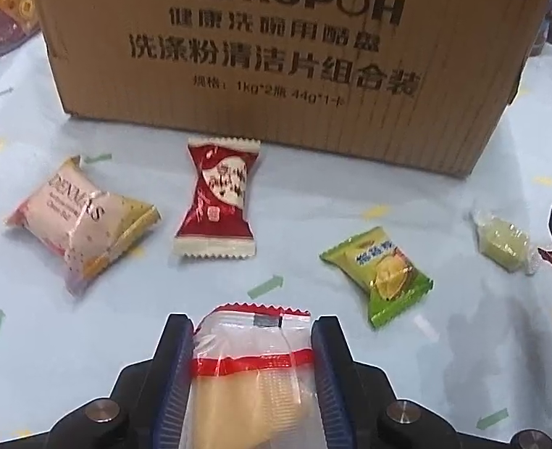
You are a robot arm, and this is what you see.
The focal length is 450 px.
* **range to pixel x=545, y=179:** 23.4 centimeters
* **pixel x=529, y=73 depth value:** 30.4 centimeters
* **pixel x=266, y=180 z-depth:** 21.8 centimeters
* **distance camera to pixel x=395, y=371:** 16.4 centimeters
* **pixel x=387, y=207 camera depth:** 21.3 centimeters
